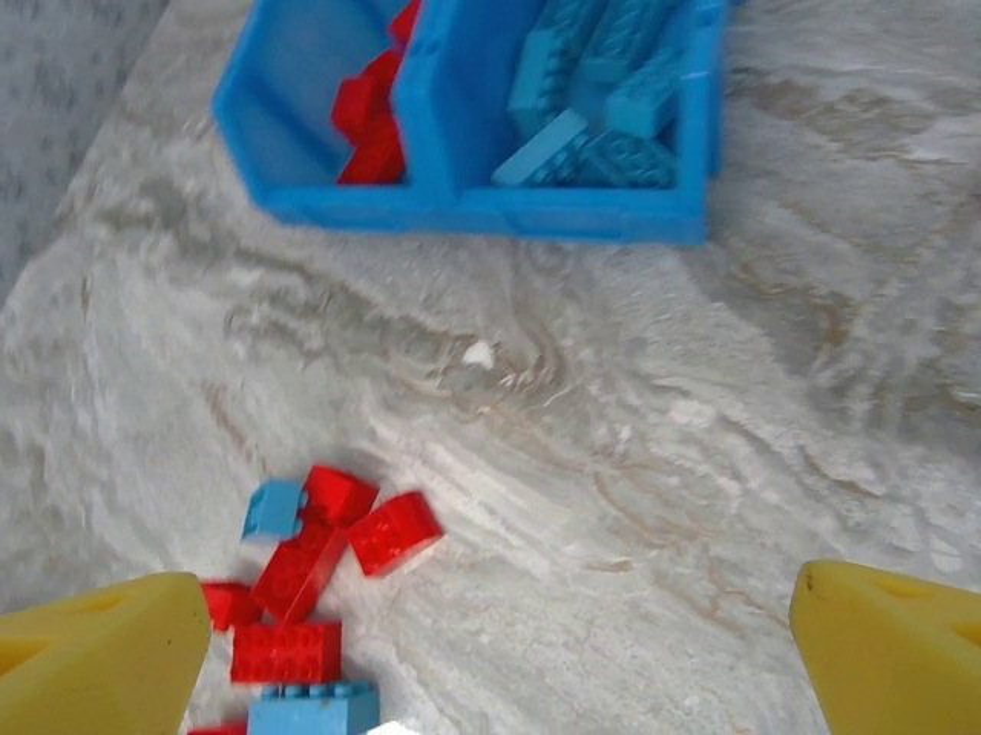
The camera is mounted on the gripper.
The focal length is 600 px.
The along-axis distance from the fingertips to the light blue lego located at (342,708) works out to 5.3 inches.
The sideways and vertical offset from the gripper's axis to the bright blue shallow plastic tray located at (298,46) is 5.4 inches to the left and 3.9 inches up.
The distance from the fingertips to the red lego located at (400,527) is 10.2 inches.
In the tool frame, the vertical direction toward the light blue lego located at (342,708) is down.
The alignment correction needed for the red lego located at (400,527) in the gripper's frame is 2.1 inches to the left and 6.1 inches down.
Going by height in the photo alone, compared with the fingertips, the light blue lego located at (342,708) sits lower.
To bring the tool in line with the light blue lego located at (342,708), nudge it left.
